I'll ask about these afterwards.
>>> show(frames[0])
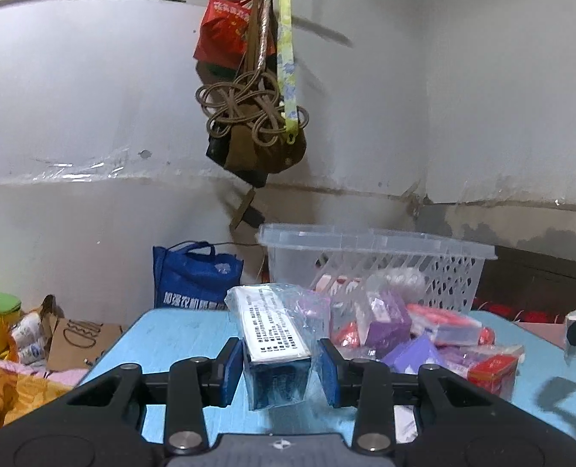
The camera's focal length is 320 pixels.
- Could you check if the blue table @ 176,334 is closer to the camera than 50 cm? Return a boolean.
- True
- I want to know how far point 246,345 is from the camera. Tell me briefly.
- Roughly 13.2 cm from the viewpoint.
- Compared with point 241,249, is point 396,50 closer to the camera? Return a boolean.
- False
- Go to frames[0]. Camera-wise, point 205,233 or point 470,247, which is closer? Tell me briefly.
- The closer one is point 470,247.
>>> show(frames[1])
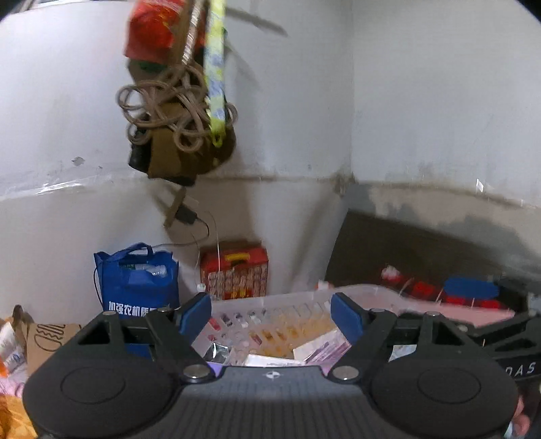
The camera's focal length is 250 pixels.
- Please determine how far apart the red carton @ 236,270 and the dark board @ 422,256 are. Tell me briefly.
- 74.6 cm or so.
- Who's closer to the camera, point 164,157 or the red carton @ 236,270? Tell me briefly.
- It looks like point 164,157 is nearer.
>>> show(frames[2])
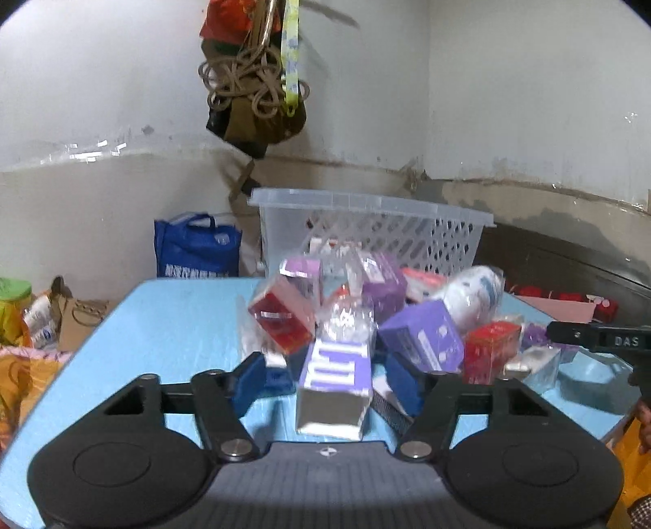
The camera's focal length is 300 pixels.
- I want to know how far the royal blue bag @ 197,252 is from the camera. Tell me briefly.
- That's 79.1 cm.
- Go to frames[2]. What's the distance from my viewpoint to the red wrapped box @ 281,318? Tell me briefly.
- Close to 18.8 cm.
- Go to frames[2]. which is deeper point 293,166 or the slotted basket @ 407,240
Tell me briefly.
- Point 293,166 is deeper.
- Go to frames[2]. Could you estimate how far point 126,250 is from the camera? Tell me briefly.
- The depth is 78.8 cm.
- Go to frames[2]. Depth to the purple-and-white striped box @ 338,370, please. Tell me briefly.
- 16.6 cm or so.
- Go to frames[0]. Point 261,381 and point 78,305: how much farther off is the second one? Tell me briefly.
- By about 69.0 cm.
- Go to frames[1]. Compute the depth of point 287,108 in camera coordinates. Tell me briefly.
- Its depth is about 93.9 cm.
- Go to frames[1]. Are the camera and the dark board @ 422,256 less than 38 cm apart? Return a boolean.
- False
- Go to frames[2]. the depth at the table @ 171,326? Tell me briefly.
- About 27.4 cm.
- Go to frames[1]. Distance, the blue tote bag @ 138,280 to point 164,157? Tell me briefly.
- That's roughly 34.6 cm.
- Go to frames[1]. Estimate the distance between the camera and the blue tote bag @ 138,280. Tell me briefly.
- Maybe 63.5 cm.
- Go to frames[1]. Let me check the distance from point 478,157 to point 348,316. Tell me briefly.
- 103.5 cm or so.
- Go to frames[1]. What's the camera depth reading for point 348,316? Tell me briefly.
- The depth is 12.1 cm.
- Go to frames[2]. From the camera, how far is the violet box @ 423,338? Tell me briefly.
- The camera is 19.2 cm from the violet box @ 423,338.
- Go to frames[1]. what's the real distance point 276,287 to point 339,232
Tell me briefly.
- Roughly 42.9 cm in a straight line.
